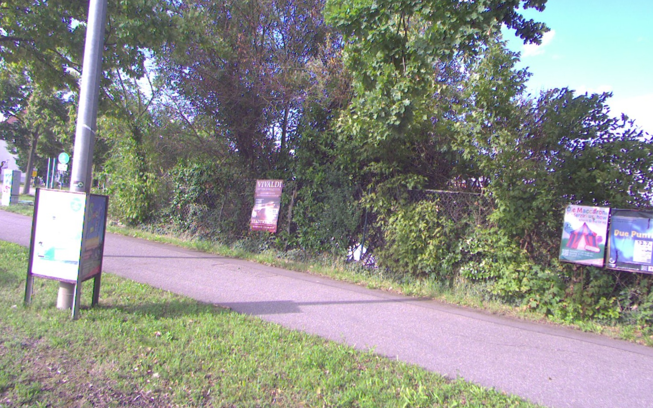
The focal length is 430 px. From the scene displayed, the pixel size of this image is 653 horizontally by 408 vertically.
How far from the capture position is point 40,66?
29.2 feet

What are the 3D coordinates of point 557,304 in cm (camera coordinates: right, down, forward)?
(343, 143, 608)

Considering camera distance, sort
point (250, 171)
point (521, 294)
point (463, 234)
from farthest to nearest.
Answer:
point (250, 171), point (463, 234), point (521, 294)

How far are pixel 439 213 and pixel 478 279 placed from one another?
4.44 ft

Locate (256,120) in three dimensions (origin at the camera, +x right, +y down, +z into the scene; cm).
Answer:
(-172, -200, 1090)

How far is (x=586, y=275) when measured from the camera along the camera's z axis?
20.5 feet

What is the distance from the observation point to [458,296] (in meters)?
7.09

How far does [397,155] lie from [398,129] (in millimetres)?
4705

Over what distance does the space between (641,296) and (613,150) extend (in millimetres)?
2174

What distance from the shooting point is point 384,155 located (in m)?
8.36

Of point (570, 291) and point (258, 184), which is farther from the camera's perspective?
point (258, 184)

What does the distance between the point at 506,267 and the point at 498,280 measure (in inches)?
10.6

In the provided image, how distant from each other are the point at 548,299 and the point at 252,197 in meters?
6.89

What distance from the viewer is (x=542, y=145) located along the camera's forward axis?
755cm

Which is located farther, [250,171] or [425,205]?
[250,171]

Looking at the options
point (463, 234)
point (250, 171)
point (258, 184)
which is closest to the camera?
point (463, 234)

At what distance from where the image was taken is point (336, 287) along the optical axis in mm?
7479

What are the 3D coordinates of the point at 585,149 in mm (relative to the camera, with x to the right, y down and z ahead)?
(4025, -818, 6475)

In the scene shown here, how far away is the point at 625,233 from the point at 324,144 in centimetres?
578

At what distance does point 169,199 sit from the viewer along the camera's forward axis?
14.8 meters

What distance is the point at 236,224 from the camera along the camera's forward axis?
11579mm

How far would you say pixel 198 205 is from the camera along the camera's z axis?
1164 cm

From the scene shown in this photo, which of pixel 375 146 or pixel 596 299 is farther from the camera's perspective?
pixel 375 146
